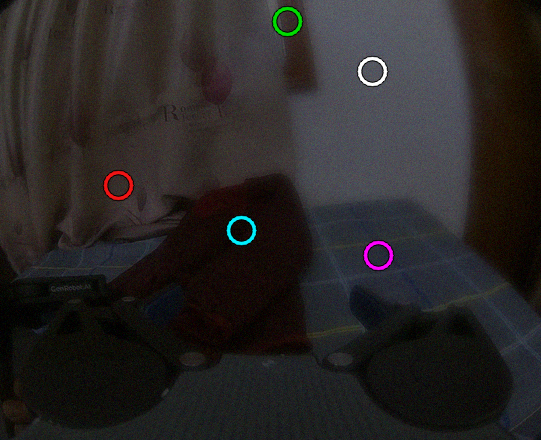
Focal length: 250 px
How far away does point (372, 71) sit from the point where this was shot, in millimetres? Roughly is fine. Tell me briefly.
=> I'd estimate 550 mm.
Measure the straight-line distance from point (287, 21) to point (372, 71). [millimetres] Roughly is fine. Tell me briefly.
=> approx 265 mm
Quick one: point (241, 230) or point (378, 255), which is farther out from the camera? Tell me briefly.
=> Point (241, 230) sits farther back.
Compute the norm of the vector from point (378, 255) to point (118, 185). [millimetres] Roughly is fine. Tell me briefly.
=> ~744 mm
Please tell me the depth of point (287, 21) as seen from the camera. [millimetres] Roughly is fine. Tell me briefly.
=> 502 mm, roughly.
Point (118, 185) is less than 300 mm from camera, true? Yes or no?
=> No
